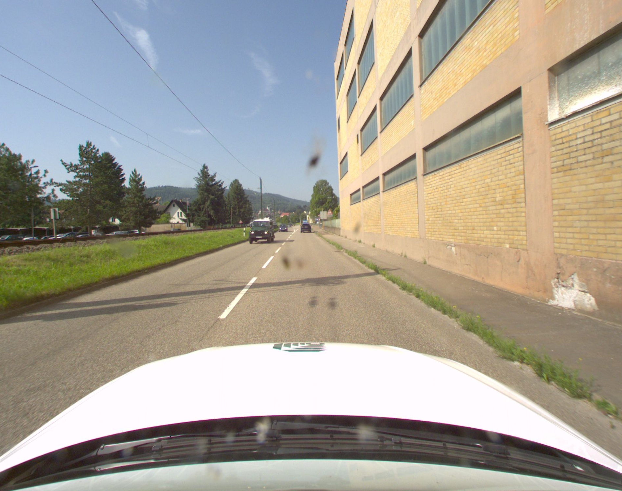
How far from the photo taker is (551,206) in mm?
5285

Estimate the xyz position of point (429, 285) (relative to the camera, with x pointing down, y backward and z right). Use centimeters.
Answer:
(86, -730, 261)

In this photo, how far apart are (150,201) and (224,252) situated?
38.3 metres

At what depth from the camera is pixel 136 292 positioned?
7.33 meters

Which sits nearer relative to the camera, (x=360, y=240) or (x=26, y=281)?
(x=26, y=281)

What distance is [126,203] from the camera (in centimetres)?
4580

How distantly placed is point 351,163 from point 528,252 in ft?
66.5

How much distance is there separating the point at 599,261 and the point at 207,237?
68.7ft

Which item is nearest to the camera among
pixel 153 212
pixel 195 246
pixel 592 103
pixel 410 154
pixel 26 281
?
pixel 592 103

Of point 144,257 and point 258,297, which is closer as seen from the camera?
point 258,297

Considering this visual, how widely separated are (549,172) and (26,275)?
1067 cm

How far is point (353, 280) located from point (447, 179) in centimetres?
377

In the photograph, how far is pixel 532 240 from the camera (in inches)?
228

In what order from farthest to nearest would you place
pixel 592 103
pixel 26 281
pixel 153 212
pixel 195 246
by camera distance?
1. pixel 153 212
2. pixel 195 246
3. pixel 26 281
4. pixel 592 103

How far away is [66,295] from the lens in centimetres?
668

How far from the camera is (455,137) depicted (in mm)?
8458

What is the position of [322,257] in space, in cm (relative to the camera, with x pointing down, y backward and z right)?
(50, -1433, 48)

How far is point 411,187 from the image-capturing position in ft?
38.2

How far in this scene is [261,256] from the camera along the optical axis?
15.1 meters

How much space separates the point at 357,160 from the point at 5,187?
26.9 meters

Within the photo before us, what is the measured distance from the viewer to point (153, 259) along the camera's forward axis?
1176 cm

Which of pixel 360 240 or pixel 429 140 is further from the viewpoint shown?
pixel 360 240

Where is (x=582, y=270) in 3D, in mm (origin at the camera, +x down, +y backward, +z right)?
(340, -4838, 3911)
